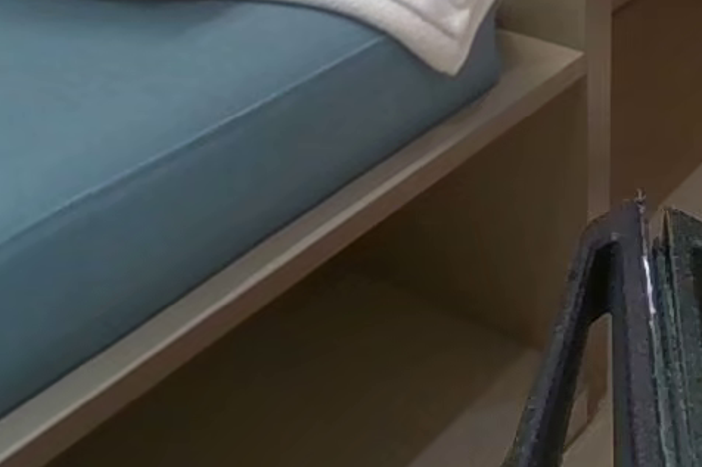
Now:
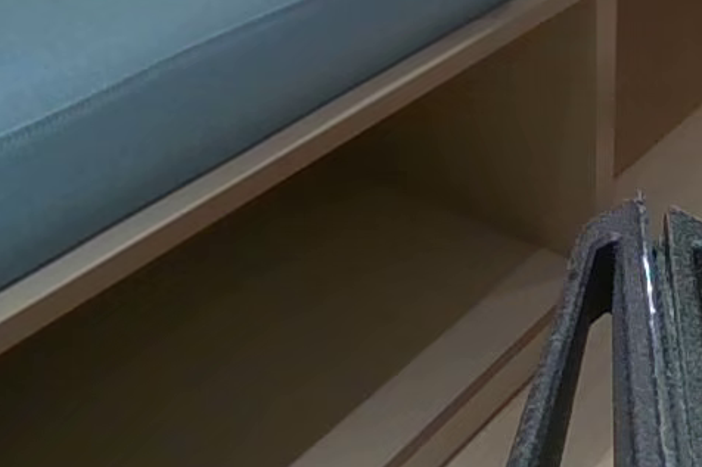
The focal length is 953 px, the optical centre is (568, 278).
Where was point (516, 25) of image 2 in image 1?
[491, 126]
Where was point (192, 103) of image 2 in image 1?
[68, 278]
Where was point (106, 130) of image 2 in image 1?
out of view
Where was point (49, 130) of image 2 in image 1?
out of view
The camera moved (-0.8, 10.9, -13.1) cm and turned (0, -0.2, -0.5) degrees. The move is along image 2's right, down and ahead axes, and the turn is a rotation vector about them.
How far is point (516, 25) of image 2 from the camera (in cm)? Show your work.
Same point in image 1: (491, 126)
Lens distortion: small
Without the rotation = (491, 126) rotated by (0, 0.2, 0.5) degrees = (496, 125)
Shift in y = 125 - 25 = 100 px
Pixels from centre = 125 - 278 = -153 px
Depth = (focal length * move down - pixels from centre * move ahead) / shift = (953 * 10.9 - (-153) * (-13.1)) / 100 = (10387.7 - 2004.3) / 100 = 8383.4 / 100 = 83.8 cm
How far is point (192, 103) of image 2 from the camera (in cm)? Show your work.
Same point in image 1: (68, 278)
Lens distortion: small
Without the rotation = (68, 278) rotated by (0, 0.2, 0.5) degrees = (72, 274)
Shift in y = 274 - 103 = 171 px
Pixels from centre = 274 - 278 = -4 px
Depth = (focal length * move down - pixels from centre * move ahead) / shift = (953 * 10.9 - (-4) * (-13.1)) / 171 = (10387.7 - 52.4) / 171 = 10335.3 / 171 = 60.4 cm
